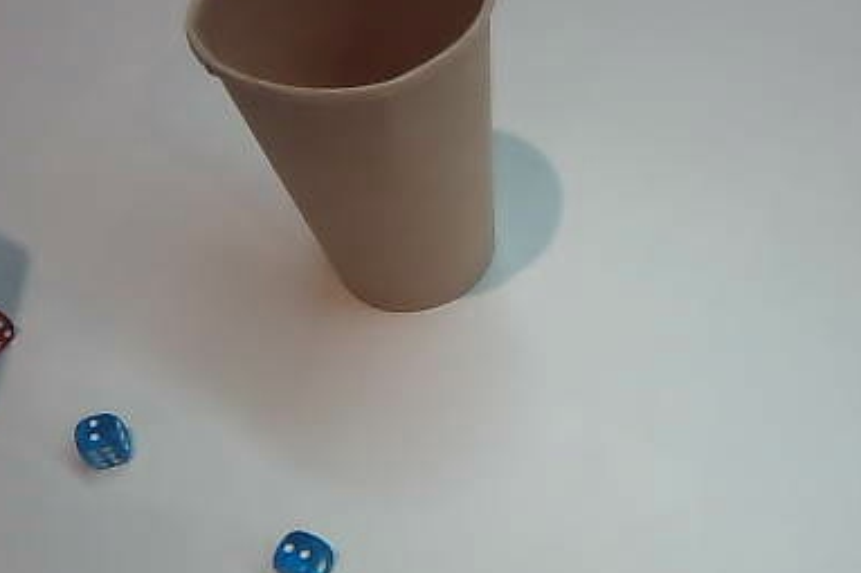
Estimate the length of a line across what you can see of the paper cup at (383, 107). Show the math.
True span ≈ 6.3 cm
Edge pixels: (236, 106), (490, 108)
Span in pixels = sqrt((490 - 236)^2 + (108 - 106)^2) = 254 px
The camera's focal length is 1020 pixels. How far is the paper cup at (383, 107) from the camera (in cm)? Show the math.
Depth = focal length * true span / span in pixels = 1020 * 6.3 / 254 = 25.3 cm
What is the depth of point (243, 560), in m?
0.277
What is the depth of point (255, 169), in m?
0.355
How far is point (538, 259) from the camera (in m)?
0.322
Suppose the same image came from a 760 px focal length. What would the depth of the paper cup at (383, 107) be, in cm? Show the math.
Depth = focal length * true span / span in pixels = 760 * 6.3 / 254 = 18.9 cm
